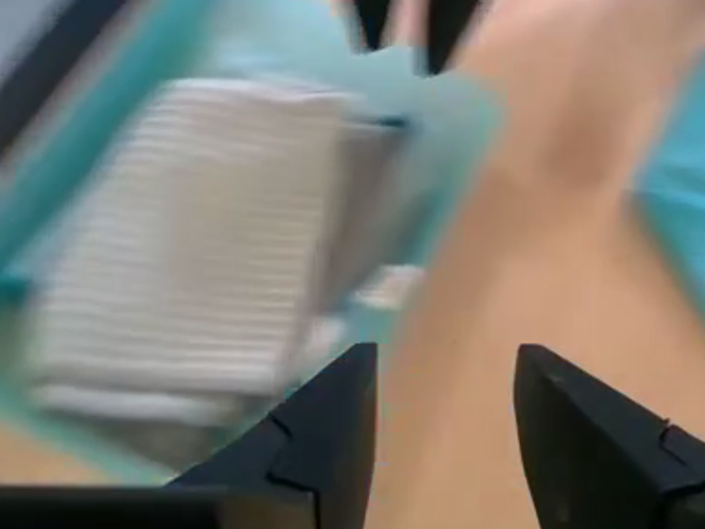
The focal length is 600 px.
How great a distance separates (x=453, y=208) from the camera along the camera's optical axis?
372 mm

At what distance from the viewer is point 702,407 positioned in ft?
1.157

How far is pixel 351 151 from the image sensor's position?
31.7 cm

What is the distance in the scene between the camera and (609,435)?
0.222ft

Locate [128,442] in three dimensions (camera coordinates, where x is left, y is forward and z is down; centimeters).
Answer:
(10.4, 28.8, 8.4)

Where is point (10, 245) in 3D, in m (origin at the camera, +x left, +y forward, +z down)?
(0.161, 0.294, -0.009)

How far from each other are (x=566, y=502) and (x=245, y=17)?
0.335 meters

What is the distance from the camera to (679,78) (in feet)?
1.412

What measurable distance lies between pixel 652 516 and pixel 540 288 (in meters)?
0.317

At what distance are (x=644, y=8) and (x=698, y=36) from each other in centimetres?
4.8

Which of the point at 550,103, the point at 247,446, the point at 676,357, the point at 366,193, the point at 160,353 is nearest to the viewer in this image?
the point at 247,446

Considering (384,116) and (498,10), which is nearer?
(384,116)

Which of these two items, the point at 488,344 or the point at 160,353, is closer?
the point at 160,353

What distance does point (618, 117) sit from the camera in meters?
0.412

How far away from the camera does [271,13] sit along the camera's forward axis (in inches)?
13.47

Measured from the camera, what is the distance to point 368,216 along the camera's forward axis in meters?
0.323

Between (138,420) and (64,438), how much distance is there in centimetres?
3.2

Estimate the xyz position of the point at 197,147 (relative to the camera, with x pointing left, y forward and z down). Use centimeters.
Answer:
(7.6, 30.3, -5.8)

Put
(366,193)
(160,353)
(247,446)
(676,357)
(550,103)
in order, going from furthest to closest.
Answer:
(550,103) → (676,357) → (366,193) → (160,353) → (247,446)

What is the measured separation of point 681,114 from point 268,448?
0.452 metres

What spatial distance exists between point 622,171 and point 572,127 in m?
0.046

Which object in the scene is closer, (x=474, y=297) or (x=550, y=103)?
(x=474, y=297)

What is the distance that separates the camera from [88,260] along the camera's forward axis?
28.8 centimetres
